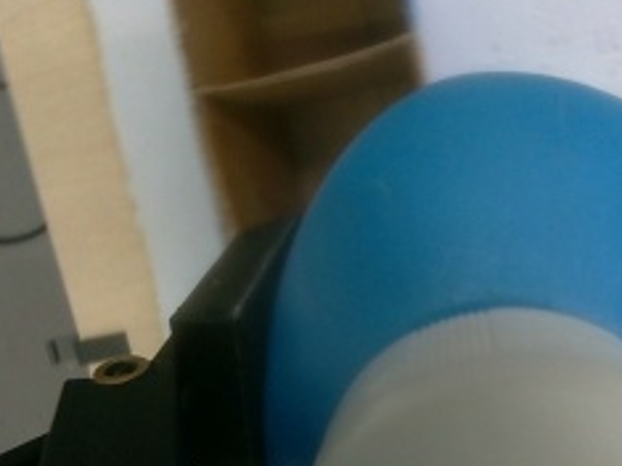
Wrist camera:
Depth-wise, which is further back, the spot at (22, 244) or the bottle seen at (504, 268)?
the spot at (22, 244)
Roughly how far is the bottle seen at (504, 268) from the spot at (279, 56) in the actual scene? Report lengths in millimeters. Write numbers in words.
three hundred sixty-four millimetres
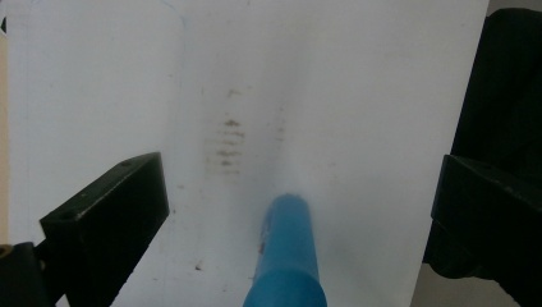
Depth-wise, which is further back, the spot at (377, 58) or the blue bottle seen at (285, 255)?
the spot at (377, 58)
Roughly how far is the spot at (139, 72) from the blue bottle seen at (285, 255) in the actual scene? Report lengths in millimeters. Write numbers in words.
two hundred fifty-one millimetres
